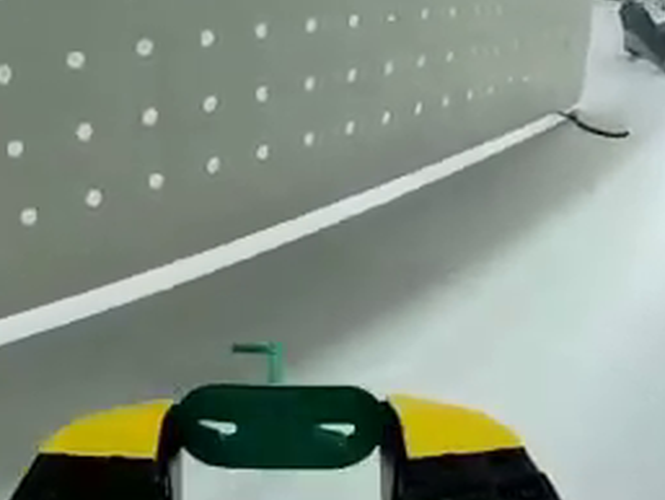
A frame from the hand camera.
Am I right that the spot at pixel (436, 138) is closer to the camera than the spot at pixel (588, 19), or not?
=> Yes
Find the distance between the spot at pixel (216, 221) and the camera.
=> 232 millimeters
Find the depth of the spot at pixel (495, 218).
=> 291 millimeters
